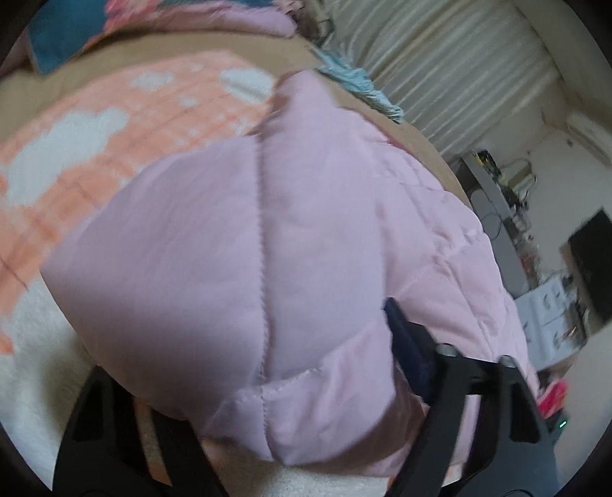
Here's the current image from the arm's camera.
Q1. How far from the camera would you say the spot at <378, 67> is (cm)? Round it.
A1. Around 177 centimeters

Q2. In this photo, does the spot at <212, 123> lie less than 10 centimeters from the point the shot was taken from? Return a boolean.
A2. False

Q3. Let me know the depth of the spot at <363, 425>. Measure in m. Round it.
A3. Around 0.06 meters

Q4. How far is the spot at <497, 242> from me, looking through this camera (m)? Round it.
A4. Around 1.38 meters

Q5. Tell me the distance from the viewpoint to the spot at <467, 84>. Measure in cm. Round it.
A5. Around 157 centimeters

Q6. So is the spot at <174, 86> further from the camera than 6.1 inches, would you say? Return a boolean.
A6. True

